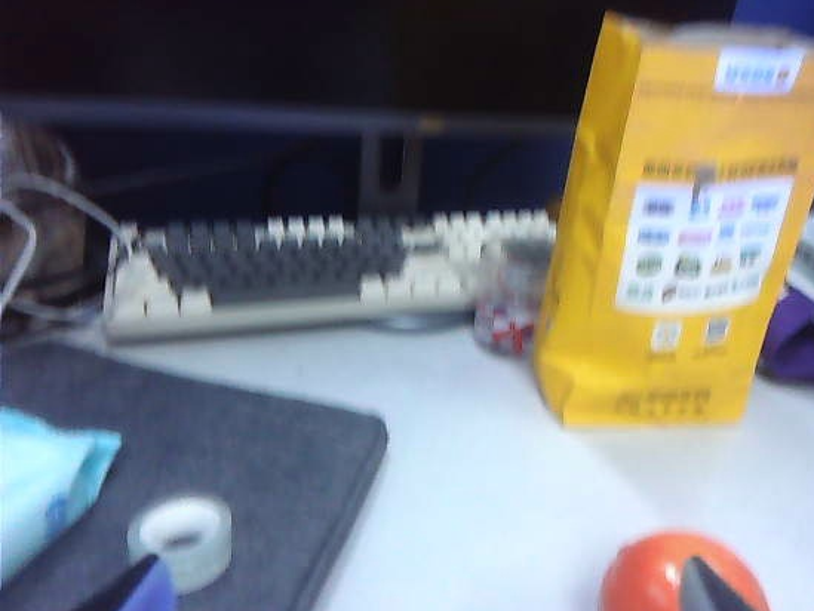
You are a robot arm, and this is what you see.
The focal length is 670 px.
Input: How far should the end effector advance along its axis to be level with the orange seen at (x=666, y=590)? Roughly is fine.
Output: Close to 0.13 metres.
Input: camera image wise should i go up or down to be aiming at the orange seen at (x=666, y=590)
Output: Head down to aim at the orange seen at (x=666, y=590).
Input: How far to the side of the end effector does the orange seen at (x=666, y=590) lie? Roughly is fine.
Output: Estimate: 0.09 metres to the right.
